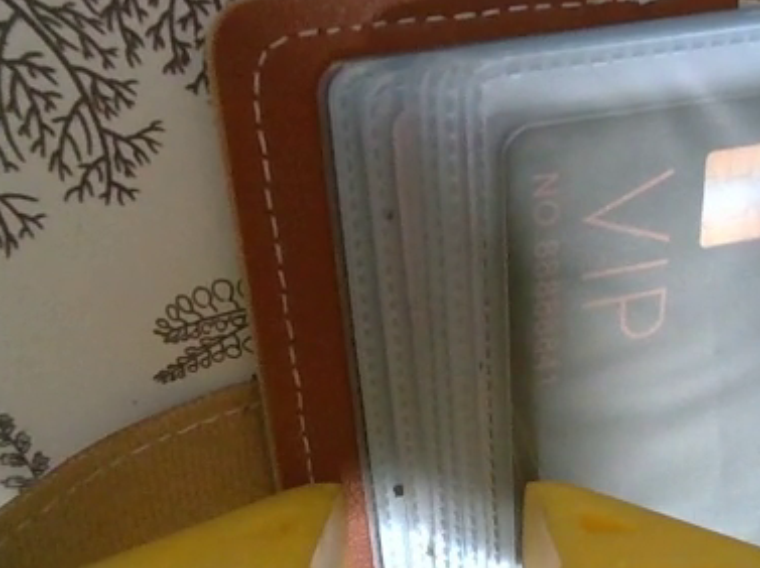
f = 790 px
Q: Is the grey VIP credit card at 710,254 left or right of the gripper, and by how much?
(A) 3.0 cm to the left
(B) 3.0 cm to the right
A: B
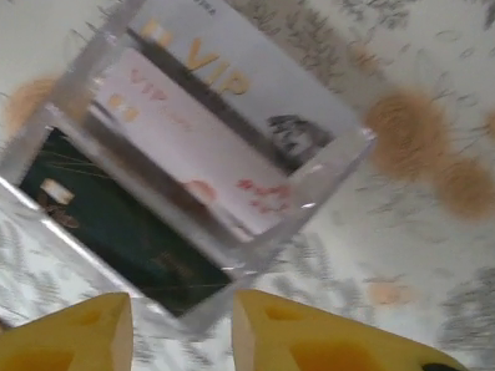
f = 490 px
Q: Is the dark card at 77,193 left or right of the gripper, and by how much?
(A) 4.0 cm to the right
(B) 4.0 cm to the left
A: B
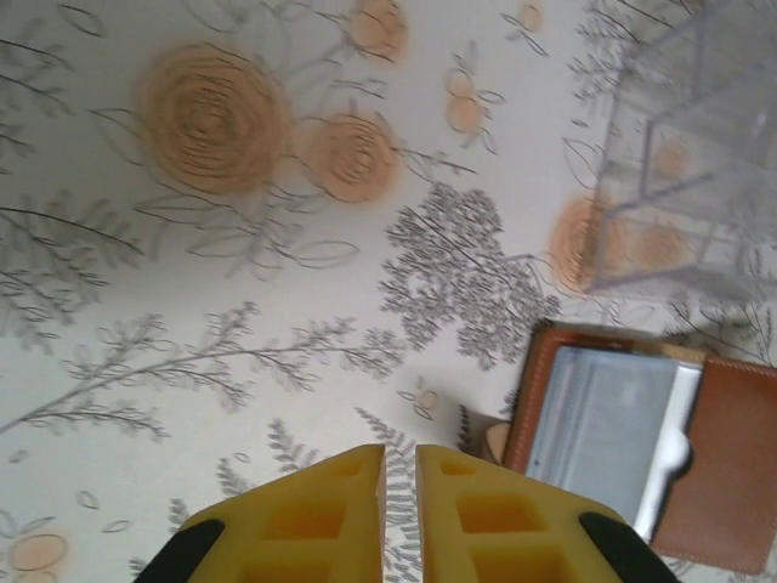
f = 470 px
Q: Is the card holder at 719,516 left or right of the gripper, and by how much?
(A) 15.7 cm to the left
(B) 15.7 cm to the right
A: B
